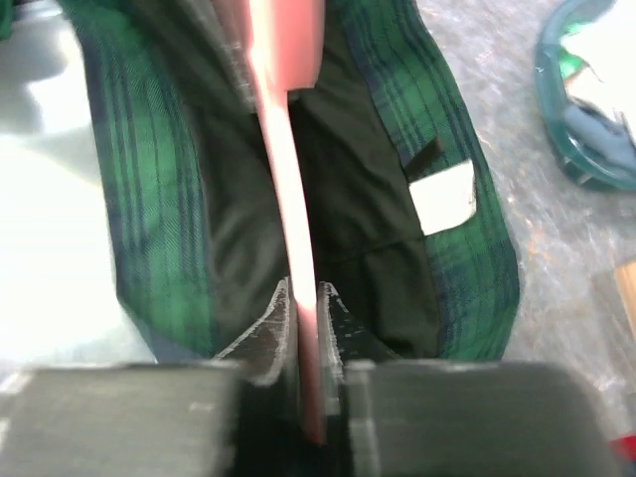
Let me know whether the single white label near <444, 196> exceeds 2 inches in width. no
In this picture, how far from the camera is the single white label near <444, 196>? Measured from the camera, the single white label near <444, 196> is 21.8 centimetres away.
